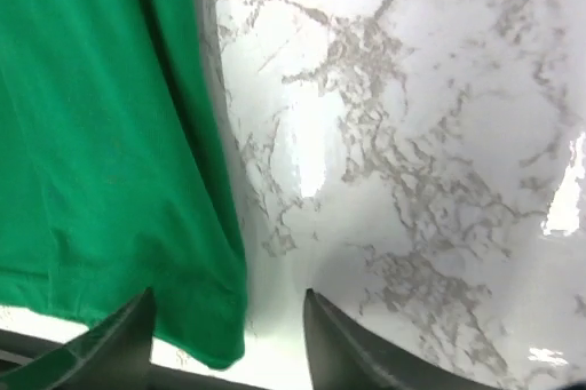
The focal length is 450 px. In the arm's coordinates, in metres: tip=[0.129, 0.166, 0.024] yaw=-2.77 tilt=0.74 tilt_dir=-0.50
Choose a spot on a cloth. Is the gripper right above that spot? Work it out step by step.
Cloth: at (50, 81)
Going straight down, the gripper lands at: (243, 290)
Offset right in the image: about -0.079 m
Offset up in the image: about 0.070 m
Image right, in the arm's axes = (cos(yaw), sin(yaw)) = (cos(-2.77), sin(-2.77)) = (-0.932, -0.363)
Image up, in the arm's axes = (-sin(yaw), cos(yaw)) = (0.363, -0.932)
Move = offset right * image right + offset up * image up = -0.079 * (-0.932, -0.363) + 0.070 * (0.363, -0.932) = (0.099, -0.037) m
Target = tip + move = (0.129, 0.166) + (0.099, -0.037) = (0.228, 0.129) m
Distance to move = sqrt(0.099^2 + (-0.037)^2) = 0.106 m
Lined up (within 0.02 m)? 0.106 >= 0.02, so no
